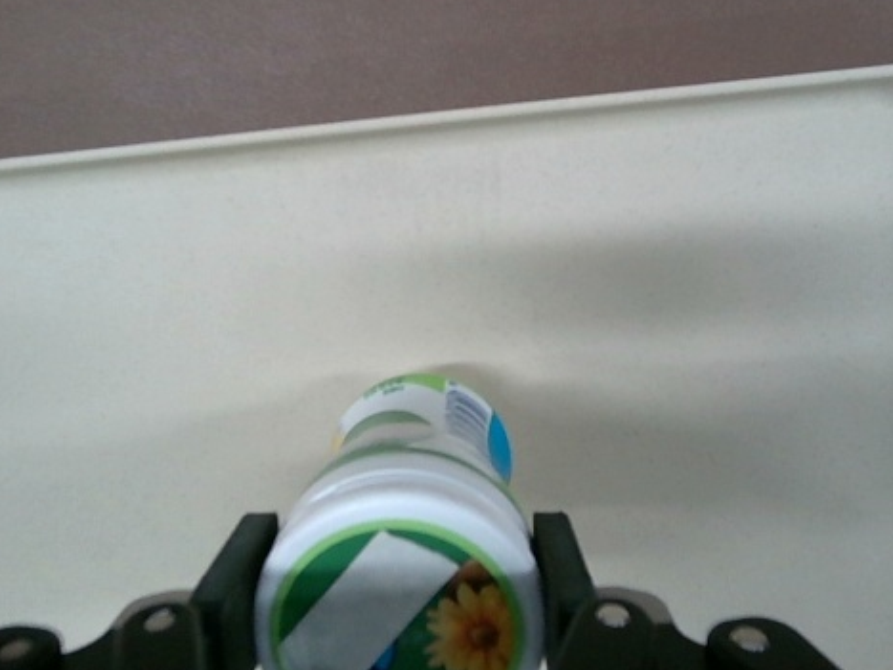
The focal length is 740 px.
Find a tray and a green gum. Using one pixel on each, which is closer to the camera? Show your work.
Tray: pixel (752, 324), depth ≈ 23.6 cm
Green gum: pixel (402, 594), depth ≈ 13.1 cm
Depths: 13.1 < 23.6
Closer: green gum
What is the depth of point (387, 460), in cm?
14.3
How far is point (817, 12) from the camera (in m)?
0.221
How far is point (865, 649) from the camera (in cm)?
25.2
